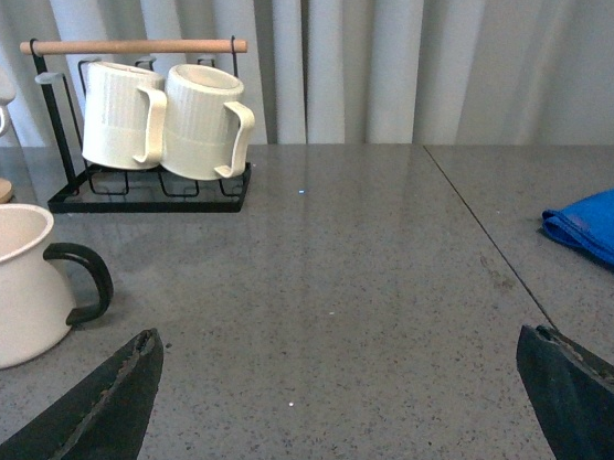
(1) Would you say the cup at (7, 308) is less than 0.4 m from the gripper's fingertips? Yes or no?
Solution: Yes.
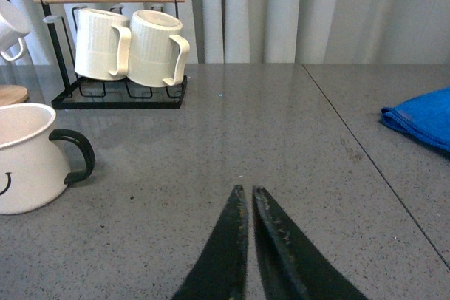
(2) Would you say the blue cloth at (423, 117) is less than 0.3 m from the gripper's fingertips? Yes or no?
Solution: No.
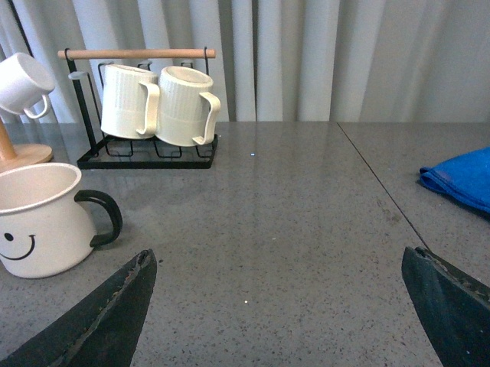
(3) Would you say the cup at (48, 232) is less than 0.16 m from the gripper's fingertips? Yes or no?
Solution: No.
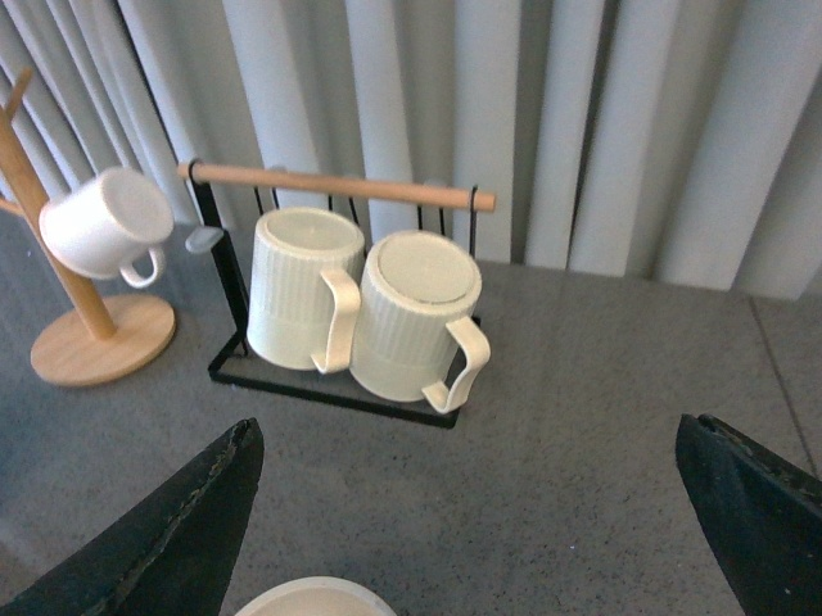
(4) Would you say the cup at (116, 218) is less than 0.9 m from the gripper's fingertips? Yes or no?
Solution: Yes.
